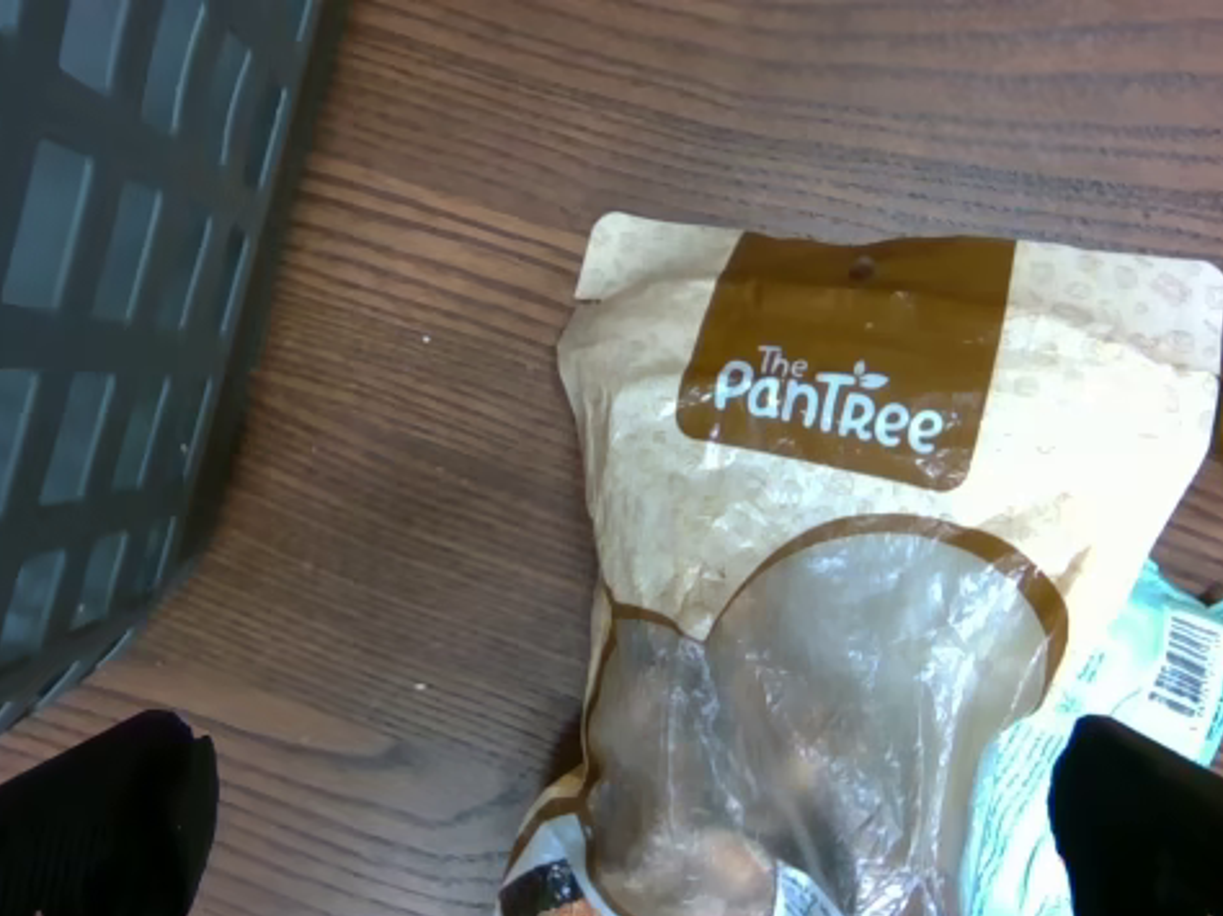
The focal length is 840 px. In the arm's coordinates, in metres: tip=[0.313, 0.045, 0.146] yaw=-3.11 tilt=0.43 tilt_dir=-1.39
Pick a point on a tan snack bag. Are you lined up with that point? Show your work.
Tan snack bag: at (896, 421)
Going straight down, the gripper lands at: (631, 590)
Offset right in the image ≈ 0.061 m
Offset up in the image ≈ 0.042 m
Image right, in the arm's axes = (cos(yaw), sin(yaw)) = (cos(-3.11), sin(-3.11)) = (-1.000, -0.032)
Image up, in the arm's axes = (-sin(yaw), cos(yaw)) = (0.032, -1.000)
Move = offset right × image right + offset up × image up = 0.061 × (-1.000, -0.032) + 0.042 × (0.032, -1.000) = (-0.060, -0.044) m
Goal = tip + move = (0.313, 0.045) + (-0.060, -0.044) = (0.253, 0.001) m
Distance to move = √((-0.060)² + (-0.044)²) = 0.074 m
Lined up (within 0.02 m)? 0.074 ≥ 0.02, so no
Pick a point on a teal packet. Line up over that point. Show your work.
Teal packet: at (1172, 669)
Going straight down, the gripper lands at: (631, 590)
Offset right in the image ≈ 0.140 m
Offset up in the image ≈ -0.020 m
Image right, in the arm's axes = (cos(yaw), sin(yaw)) = (cos(-3.11), sin(-3.11)) = (-1.000, -0.032)
Image up, in the arm's axes = (-sin(yaw), cos(yaw)) = (0.032, -1.000)
Move = offset right × image right + offset up × image up = 0.140 × (-1.000, -0.032) + (-0.020) × (0.032, -1.000) = (-0.141, 0.016) m
Goal = tip + move = (0.313, 0.045) + (-0.141, 0.016) = (0.172, 0.061) m
Distance to move = √((-0.141)² + 0.016²) = 0.142 m
Lined up before the move (within 0.02 m)? 0.142 ≥ 0.02, so no
